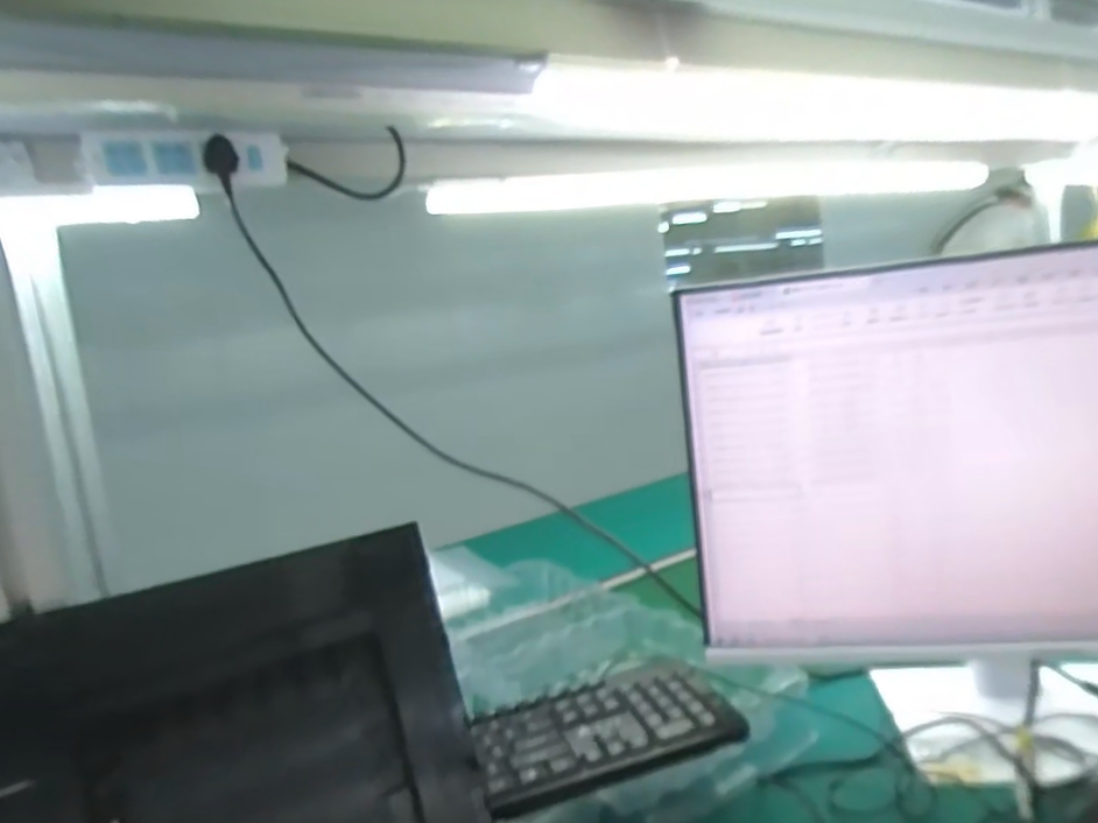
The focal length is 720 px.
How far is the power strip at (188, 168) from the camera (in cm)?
75.1
